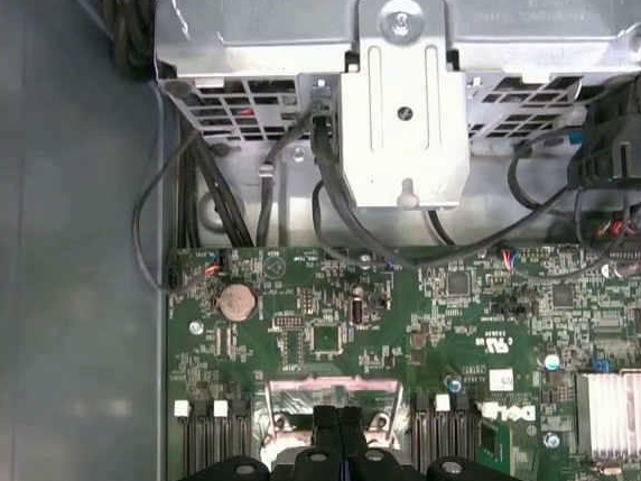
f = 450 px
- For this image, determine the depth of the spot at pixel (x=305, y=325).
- Roughly 0.246 meters.
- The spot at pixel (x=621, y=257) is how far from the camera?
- Roughly 0.247 meters.
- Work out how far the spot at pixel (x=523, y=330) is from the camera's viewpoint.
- Roughly 0.246 meters.
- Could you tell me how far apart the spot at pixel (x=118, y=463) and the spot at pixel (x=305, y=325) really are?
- Roughly 0.111 meters.
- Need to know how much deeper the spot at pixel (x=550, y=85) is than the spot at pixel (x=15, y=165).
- Roughly 0.074 meters.
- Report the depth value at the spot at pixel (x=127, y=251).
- Roughly 0.202 meters.
